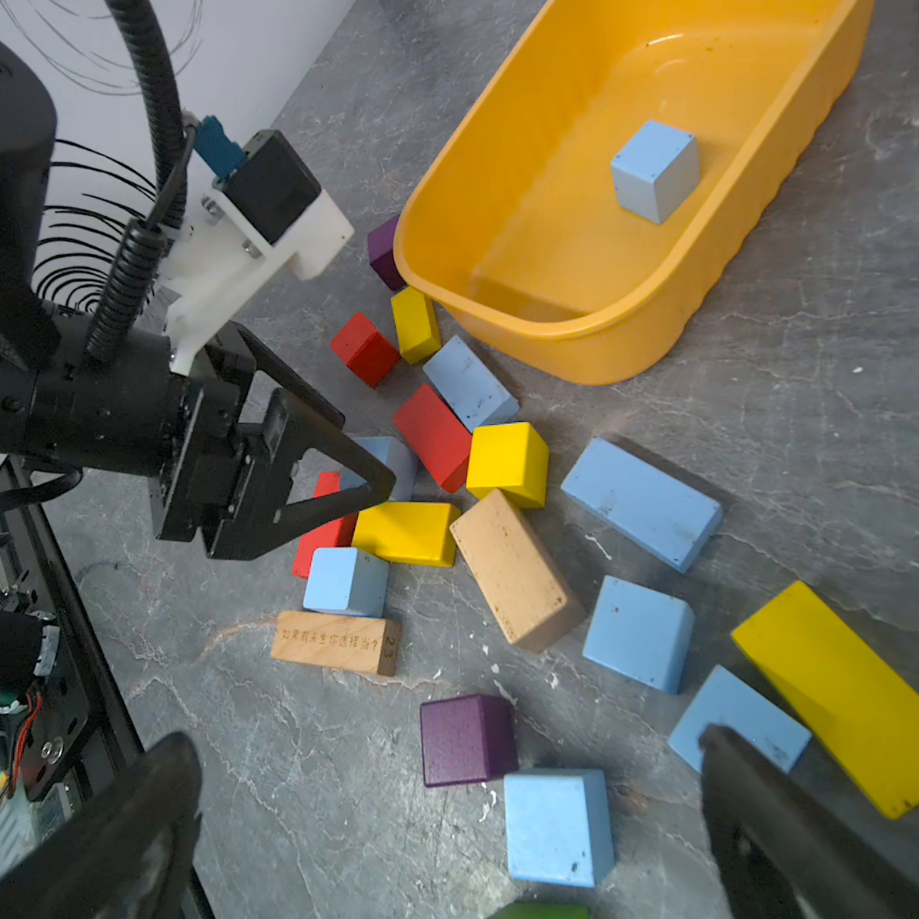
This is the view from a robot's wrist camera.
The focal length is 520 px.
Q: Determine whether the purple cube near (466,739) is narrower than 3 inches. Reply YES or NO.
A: YES
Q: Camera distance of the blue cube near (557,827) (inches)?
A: ~6.9 inches
